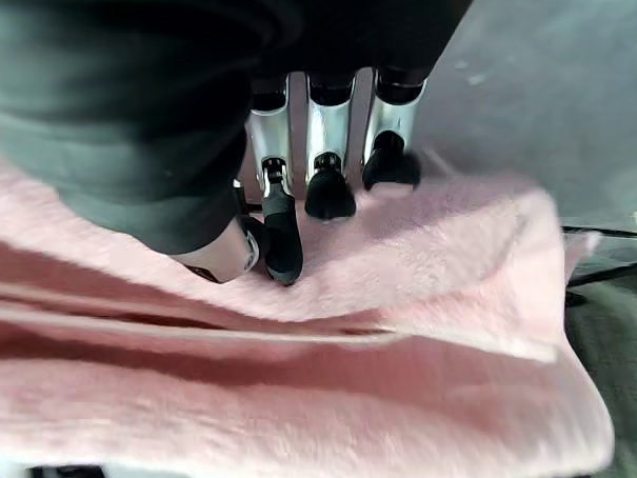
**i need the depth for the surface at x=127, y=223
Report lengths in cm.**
6.2 cm

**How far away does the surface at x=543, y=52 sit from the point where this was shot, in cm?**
17.0 cm

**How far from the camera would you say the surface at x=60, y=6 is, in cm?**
3.6 cm

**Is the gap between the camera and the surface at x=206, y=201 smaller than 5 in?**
yes

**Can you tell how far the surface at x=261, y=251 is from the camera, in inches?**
4.6 in

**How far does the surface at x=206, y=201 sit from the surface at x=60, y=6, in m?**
0.035 m

